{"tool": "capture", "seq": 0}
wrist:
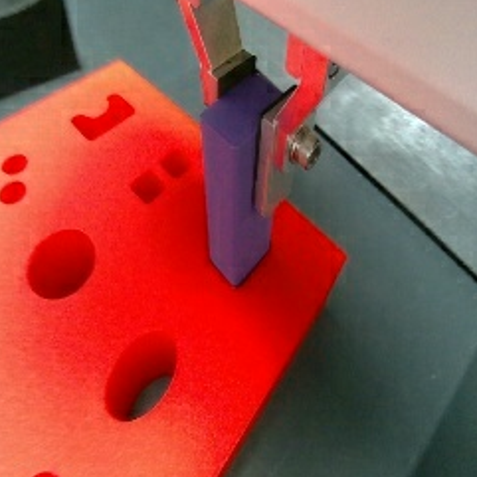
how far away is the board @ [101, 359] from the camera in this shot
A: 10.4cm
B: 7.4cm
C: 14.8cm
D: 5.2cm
C
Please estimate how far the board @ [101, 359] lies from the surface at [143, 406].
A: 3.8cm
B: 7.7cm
A
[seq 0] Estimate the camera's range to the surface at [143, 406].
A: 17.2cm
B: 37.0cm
A
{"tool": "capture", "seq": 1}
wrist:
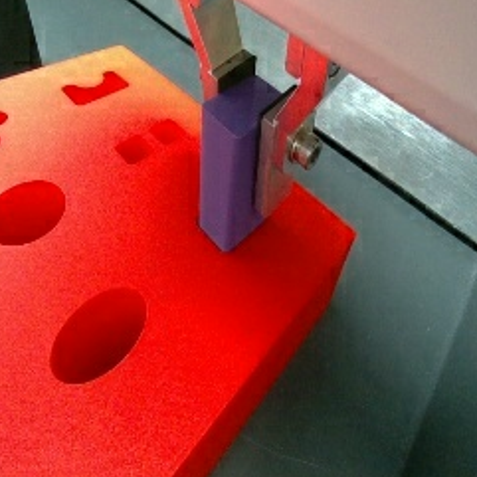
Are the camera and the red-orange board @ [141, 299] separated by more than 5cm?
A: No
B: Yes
B
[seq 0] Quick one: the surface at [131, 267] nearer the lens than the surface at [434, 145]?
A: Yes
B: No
A
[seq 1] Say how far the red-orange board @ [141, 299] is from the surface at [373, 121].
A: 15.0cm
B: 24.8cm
B
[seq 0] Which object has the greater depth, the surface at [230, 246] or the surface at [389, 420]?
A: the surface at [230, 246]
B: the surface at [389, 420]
B
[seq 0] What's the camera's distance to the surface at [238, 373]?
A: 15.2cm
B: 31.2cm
A
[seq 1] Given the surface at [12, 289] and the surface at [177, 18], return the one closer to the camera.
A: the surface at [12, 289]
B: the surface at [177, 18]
A
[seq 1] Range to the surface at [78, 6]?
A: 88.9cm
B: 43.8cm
B
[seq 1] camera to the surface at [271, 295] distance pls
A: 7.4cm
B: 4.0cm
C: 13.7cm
C
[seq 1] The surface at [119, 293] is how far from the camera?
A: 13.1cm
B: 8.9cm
A
